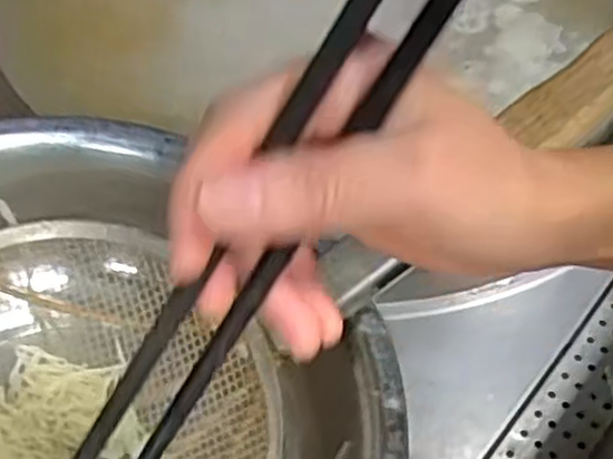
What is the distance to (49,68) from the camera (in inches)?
27.72

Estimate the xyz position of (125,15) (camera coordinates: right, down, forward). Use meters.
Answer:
(-0.159, -0.186, 0.720)

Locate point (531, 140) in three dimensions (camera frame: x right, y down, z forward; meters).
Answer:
(0.114, -0.045, 0.427)

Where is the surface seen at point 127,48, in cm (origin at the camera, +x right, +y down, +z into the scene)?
(-15.4, -15.4, 70.7)

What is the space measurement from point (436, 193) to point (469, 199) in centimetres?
1.1

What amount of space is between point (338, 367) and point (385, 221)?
266 millimetres

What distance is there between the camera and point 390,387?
44.6cm

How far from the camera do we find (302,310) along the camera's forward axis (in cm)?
23.5

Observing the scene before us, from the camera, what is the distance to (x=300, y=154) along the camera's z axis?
0.695ft

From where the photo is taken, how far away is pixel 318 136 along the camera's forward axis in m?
0.217

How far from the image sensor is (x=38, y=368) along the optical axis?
1.756 ft

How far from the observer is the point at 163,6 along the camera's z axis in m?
0.738

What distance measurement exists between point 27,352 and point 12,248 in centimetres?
7.0

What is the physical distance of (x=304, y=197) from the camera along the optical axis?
8.05 inches

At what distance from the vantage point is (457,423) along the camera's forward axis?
1.910ft

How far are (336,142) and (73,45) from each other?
1.771 ft
